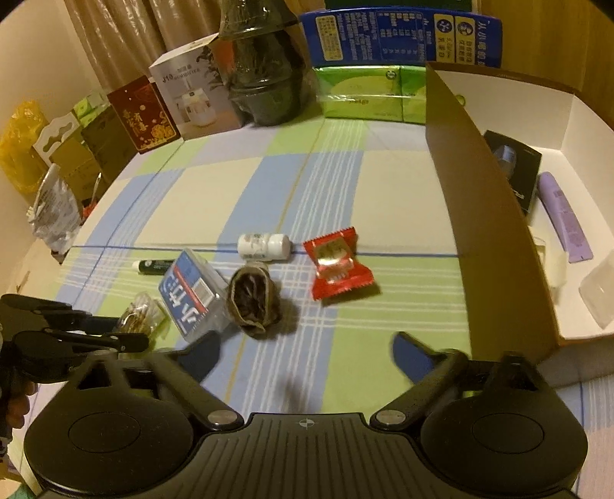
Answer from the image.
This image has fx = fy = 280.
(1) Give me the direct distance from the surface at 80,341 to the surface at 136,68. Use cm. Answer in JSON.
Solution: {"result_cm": 181.9}
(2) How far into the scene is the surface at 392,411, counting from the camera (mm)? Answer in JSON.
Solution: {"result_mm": 60}
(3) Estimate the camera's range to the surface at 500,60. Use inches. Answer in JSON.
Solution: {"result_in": 9.6}
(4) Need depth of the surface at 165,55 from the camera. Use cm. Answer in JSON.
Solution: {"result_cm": 38.3}
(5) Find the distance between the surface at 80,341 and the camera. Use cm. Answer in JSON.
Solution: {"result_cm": 15.9}
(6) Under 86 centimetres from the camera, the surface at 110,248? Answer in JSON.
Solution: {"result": true}
